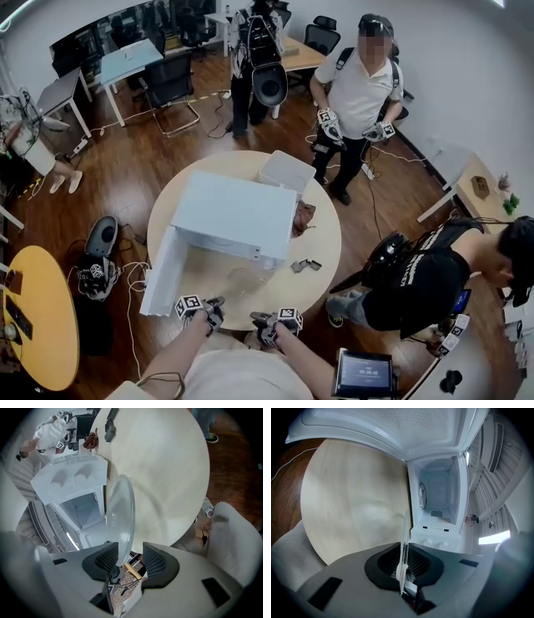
Q1. Distance from camera: which is greater, the point at (440, 506) or the point at (418, 568)?
A1. The point at (440, 506)

Q2. distance camera the point at (373, 463)
Answer in centimeters. A rough figure will do.
A2. 13 centimetres

Q3. Tell me if the point at (420, 478) is farther away than the point at (455, 532).
A3. Yes

Q4. Could you estimate how far the point at (419, 471) is from the camera? Answer in centimeters. A rough figure will do.
A4. 31 centimetres

